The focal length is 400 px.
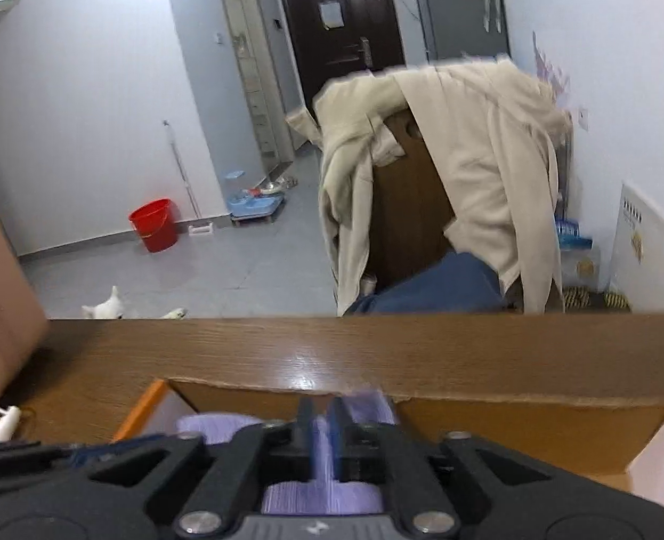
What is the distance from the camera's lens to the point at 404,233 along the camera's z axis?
0.835 metres

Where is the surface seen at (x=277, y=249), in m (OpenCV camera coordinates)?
(-0.310, -0.120, 2.247)

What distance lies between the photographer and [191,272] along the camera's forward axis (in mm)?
2215

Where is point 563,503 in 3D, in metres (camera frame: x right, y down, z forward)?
(0.041, 0.039, 0.052)

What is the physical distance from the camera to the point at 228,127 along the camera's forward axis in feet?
8.723

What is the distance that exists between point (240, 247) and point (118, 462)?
7.691ft

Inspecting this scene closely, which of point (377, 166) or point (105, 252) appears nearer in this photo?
point (377, 166)

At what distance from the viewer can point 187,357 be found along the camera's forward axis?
0.365 meters

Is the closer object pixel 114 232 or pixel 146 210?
pixel 146 210

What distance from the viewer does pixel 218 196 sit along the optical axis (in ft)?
8.390

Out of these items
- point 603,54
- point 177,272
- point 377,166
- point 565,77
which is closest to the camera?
point 377,166

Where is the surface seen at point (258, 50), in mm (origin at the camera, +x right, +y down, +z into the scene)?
(-670, -2092, 3293)

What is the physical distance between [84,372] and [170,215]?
8.047ft

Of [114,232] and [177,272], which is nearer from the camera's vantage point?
[177,272]

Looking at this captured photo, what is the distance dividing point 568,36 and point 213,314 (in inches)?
78.32

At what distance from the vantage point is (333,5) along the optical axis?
3523 mm

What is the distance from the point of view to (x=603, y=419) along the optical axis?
0.165 meters

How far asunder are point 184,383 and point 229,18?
340.3 cm

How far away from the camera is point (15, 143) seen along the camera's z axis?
250.1cm

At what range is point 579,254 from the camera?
4.076 ft

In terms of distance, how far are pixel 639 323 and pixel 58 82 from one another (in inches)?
131.17

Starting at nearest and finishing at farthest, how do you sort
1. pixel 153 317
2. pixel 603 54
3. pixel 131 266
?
pixel 603 54, pixel 153 317, pixel 131 266

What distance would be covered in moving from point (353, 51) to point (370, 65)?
24.6 cm
